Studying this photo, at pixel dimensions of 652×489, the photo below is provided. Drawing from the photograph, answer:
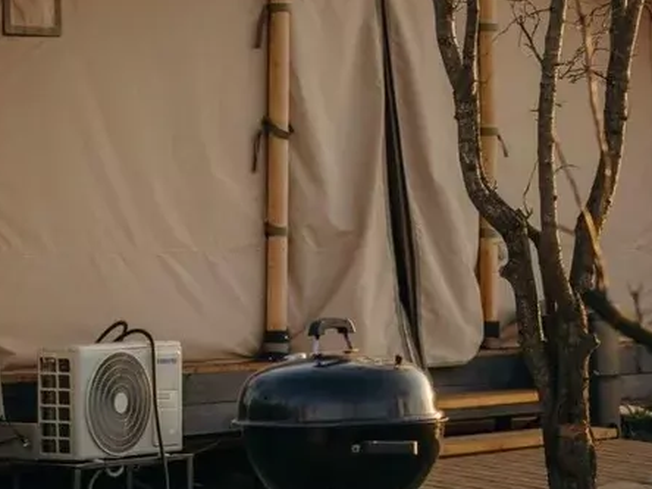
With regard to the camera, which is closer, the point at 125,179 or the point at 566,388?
the point at 566,388

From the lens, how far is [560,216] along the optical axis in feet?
32.4

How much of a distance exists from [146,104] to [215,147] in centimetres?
41

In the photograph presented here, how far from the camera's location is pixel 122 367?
24.3ft

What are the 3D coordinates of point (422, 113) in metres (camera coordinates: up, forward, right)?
(0.63, 9.22, 0.46)

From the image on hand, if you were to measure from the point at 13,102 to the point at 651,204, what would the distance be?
4598 mm

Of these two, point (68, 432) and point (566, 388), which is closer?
point (566, 388)

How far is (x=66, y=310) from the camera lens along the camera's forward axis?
26.0 feet

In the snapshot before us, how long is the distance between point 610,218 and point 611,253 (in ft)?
0.65

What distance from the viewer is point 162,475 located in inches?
319

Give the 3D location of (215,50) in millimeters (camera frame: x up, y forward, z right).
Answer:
(866, 8529, -495)

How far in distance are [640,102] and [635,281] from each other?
1031 millimetres

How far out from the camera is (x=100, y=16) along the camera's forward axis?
8063mm

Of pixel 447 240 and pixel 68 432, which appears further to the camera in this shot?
pixel 447 240

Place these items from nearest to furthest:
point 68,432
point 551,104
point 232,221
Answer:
1. point 551,104
2. point 68,432
3. point 232,221

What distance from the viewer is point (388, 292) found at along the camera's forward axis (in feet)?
29.7

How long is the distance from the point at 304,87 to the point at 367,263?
87cm

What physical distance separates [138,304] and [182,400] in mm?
547

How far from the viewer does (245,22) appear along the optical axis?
8.64 metres

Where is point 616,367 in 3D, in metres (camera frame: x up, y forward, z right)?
(-0.63, 9.90, 1.48)

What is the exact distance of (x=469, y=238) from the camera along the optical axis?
9474 mm

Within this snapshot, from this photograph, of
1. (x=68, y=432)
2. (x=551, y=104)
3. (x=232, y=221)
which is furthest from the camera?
(x=232, y=221)

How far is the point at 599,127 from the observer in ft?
9.36
